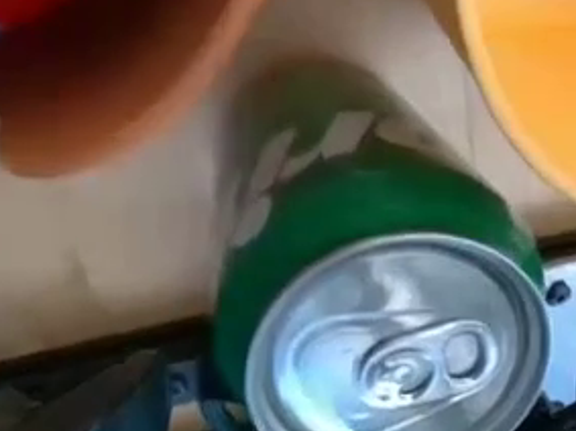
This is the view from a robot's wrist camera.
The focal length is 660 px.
1. Please identify which of the surface at <208, 59> and the surface at <68, 295> is nearest the camera.
The surface at <208, 59>.
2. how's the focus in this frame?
Soft and blurry overall
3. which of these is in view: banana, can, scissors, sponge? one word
Can
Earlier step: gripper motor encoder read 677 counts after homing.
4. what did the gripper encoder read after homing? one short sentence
The gripper encoder read 677 counts after homing.
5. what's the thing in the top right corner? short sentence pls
It's part of a yellow-orange object with a curved, lighter rim.
6. Range to the upright green soda can at <379, 348>?
Somewhere near 4.5 inches.
